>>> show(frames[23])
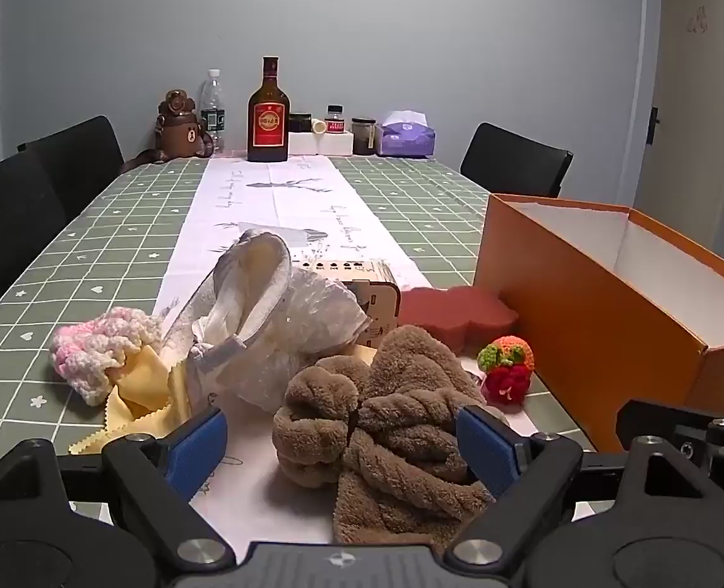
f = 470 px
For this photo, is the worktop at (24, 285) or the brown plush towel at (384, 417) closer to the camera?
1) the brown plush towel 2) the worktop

1) the brown plush towel

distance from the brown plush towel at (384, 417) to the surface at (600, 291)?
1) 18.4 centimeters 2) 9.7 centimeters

1) 18.4 centimeters

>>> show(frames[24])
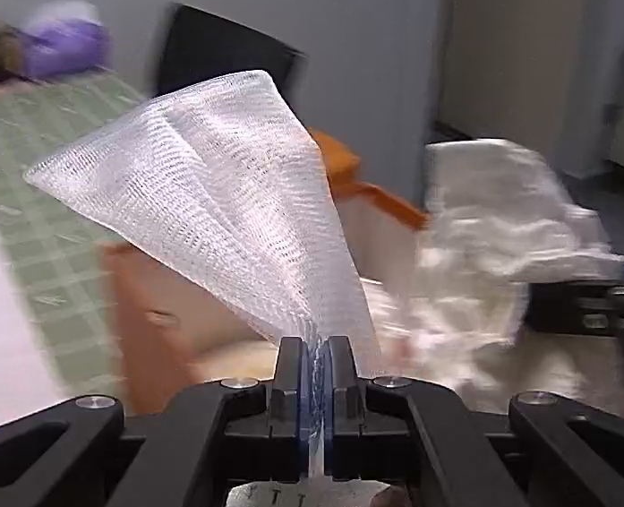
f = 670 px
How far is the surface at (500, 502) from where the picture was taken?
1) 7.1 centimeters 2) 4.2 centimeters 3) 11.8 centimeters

1) 7.1 centimeters

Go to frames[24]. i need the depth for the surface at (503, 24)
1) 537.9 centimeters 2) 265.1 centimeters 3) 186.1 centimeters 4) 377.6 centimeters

2) 265.1 centimeters

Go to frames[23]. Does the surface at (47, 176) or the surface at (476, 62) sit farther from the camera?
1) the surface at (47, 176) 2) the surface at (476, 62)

2) the surface at (476, 62)

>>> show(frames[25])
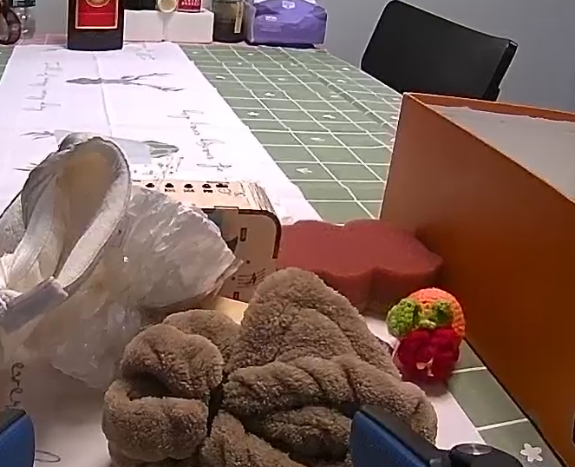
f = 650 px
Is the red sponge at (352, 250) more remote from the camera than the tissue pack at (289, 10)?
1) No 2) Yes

1) No

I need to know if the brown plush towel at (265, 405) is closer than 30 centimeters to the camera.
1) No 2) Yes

2) Yes

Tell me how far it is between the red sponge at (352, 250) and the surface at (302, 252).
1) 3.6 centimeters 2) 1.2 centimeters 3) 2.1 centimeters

1) 3.6 centimeters

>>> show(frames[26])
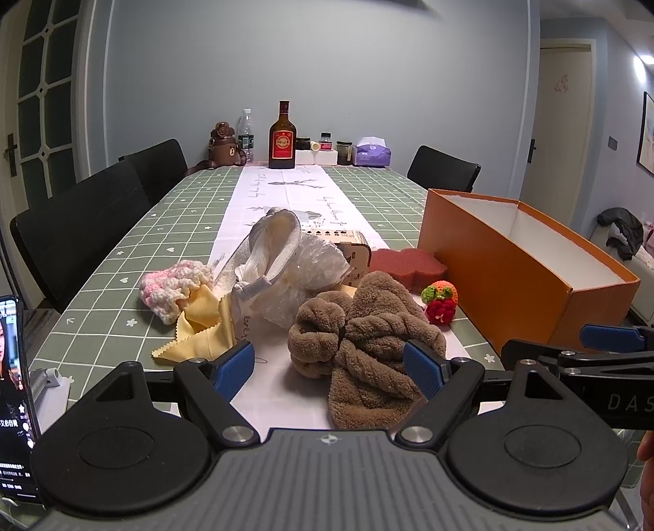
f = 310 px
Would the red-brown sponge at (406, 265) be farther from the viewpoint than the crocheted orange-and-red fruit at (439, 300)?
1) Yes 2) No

1) Yes

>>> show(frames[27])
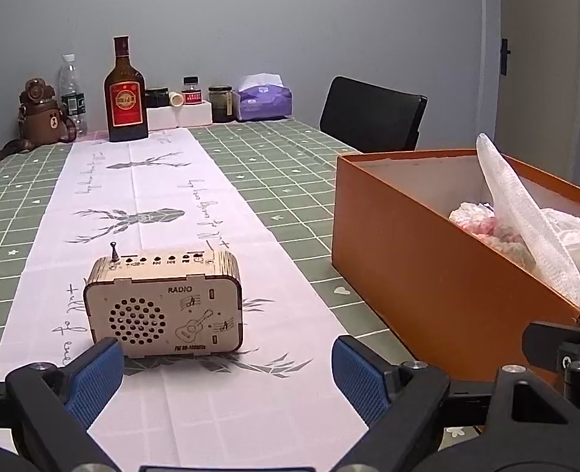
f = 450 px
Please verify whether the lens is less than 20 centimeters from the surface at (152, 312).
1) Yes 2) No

2) No

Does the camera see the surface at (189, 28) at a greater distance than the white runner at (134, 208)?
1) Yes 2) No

1) Yes

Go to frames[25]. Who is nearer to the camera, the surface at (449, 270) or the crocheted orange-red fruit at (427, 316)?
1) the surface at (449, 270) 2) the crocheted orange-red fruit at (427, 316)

2) the crocheted orange-red fruit at (427, 316)

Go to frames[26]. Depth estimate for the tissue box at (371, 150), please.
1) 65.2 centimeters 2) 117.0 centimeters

2) 117.0 centimeters

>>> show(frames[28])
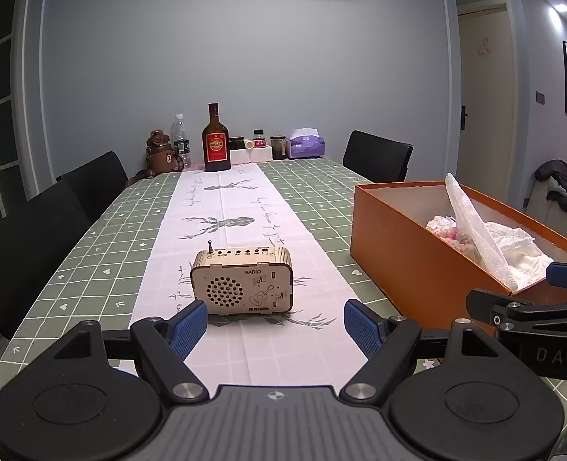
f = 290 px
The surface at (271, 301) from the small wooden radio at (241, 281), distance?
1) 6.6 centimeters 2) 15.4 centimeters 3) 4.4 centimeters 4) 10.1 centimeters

3) 4.4 centimeters

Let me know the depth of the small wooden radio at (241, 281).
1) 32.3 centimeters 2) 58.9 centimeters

1) 32.3 centimeters

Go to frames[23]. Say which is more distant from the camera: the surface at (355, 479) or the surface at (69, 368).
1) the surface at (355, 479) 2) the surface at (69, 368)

2) the surface at (69, 368)

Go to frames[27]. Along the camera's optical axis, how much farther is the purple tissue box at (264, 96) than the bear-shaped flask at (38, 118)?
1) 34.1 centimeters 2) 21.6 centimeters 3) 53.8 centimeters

2) 21.6 centimeters

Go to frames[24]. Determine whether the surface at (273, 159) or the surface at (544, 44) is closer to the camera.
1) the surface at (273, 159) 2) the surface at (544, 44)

1) the surface at (273, 159)

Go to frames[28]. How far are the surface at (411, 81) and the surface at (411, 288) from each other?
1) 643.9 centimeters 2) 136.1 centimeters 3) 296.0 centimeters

2) 136.1 centimeters

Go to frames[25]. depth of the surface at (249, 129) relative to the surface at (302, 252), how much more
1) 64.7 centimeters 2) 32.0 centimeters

2) 32.0 centimeters

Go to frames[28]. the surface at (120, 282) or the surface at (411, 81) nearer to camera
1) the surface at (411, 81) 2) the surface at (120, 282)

2) the surface at (120, 282)

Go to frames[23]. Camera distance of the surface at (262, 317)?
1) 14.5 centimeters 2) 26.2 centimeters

2) 26.2 centimeters

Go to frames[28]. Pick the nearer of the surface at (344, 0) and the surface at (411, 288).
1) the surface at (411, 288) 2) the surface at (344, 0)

1) the surface at (411, 288)

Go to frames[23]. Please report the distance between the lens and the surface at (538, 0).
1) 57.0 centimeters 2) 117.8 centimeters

2) 117.8 centimeters

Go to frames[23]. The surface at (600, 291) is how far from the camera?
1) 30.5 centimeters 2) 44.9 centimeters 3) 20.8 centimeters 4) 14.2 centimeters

1) 30.5 centimeters

